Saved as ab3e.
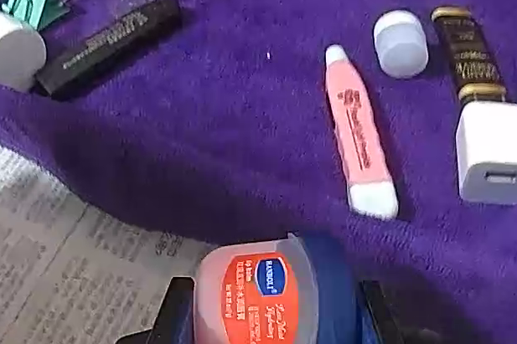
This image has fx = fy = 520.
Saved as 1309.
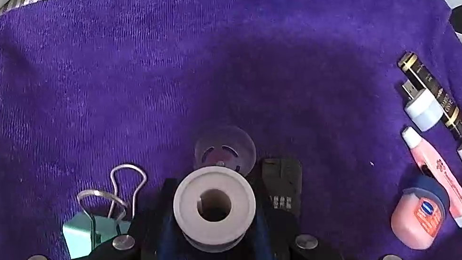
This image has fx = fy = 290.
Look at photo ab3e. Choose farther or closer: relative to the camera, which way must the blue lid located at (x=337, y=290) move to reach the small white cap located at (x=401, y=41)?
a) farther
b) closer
a)

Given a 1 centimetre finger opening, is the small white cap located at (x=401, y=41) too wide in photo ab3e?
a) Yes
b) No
a)

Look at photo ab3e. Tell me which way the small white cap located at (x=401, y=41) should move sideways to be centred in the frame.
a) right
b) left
b)

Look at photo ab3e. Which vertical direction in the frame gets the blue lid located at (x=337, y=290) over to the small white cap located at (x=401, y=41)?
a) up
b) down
a)

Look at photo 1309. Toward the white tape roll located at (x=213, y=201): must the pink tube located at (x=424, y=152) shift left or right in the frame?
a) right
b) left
b)

